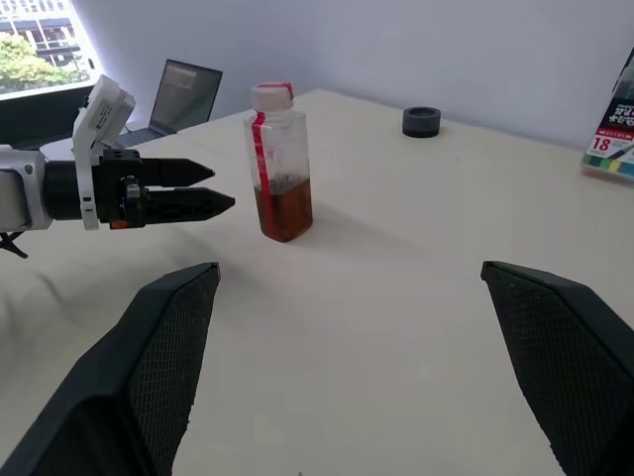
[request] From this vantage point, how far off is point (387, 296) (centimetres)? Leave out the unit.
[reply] 34.4
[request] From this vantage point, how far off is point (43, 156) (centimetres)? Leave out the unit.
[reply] 28.3
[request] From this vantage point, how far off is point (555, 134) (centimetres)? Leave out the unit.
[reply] 59.2
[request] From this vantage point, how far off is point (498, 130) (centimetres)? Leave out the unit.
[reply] 65.2
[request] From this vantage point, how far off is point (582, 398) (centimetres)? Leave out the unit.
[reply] 6.5
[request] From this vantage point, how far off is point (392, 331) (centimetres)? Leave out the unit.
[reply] 31.1
